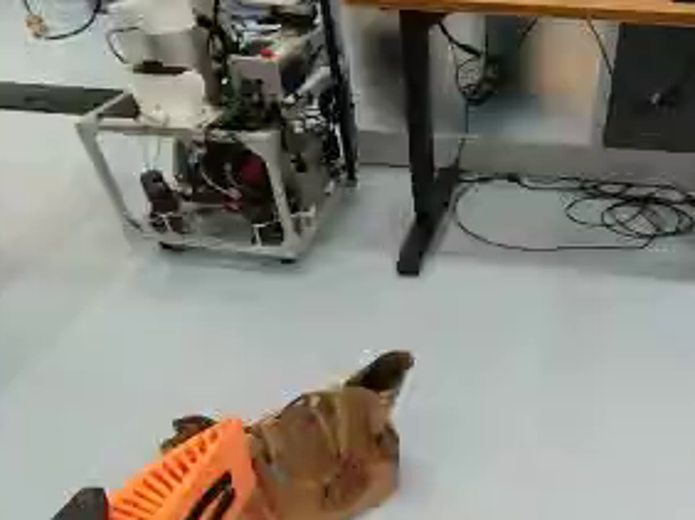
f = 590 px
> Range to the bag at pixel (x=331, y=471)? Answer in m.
1.012
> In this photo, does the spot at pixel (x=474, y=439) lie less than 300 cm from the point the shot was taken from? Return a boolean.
true
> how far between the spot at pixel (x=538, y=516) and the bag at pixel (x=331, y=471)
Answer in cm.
38.5
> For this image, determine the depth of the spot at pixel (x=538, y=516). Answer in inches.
39.4
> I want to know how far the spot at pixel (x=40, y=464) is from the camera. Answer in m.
1.303
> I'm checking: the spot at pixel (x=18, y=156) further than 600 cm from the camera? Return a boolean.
false
